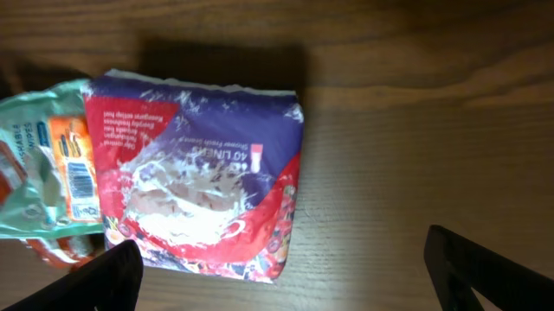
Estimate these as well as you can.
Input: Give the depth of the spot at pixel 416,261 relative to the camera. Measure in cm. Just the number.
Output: 22.9
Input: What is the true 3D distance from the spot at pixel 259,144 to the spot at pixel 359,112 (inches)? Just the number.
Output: 3.3
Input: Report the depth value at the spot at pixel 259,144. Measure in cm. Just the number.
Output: 16.1
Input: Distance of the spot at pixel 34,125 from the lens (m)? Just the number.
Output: 0.192
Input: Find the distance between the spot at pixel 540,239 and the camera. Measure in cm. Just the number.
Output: 21.2
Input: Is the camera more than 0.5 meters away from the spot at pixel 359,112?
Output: Nope.
